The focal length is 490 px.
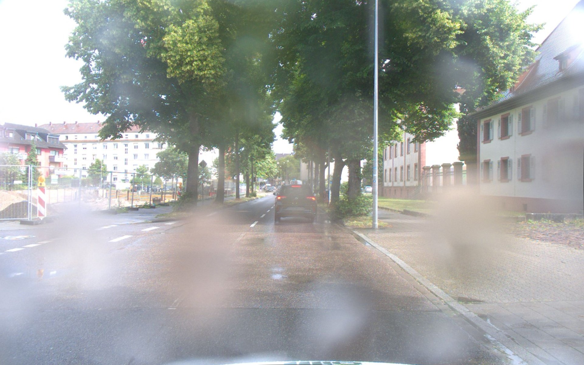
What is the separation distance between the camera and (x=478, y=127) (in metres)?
40.0

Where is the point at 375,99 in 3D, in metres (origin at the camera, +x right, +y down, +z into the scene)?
(3.41, -3.30, 21.30)

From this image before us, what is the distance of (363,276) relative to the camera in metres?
7.98

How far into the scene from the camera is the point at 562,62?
1136 inches

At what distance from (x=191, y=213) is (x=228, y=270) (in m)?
17.1

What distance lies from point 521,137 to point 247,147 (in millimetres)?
36142

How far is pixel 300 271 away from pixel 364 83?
48.3 ft

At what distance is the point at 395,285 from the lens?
7068 millimetres

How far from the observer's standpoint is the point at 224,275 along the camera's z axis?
788 cm

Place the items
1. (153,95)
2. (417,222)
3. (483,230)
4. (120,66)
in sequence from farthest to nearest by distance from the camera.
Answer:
(153,95)
(120,66)
(417,222)
(483,230)

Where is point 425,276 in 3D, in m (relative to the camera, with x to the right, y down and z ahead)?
(2.10, 1.51, 8.01)

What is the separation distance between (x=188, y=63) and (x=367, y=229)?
377 inches

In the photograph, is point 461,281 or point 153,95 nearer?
point 461,281

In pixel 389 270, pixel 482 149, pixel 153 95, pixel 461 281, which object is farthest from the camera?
pixel 482 149

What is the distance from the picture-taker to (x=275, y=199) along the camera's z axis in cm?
1963

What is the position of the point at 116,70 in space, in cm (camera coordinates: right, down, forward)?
(-843, -487, 2303)

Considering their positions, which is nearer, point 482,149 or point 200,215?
point 200,215

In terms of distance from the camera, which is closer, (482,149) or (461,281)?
(461,281)

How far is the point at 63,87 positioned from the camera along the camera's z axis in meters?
26.8

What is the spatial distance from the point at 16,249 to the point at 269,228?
389 inches

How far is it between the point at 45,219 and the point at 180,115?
1099cm

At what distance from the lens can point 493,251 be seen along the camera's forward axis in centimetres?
1031

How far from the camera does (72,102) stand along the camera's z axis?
90.1ft
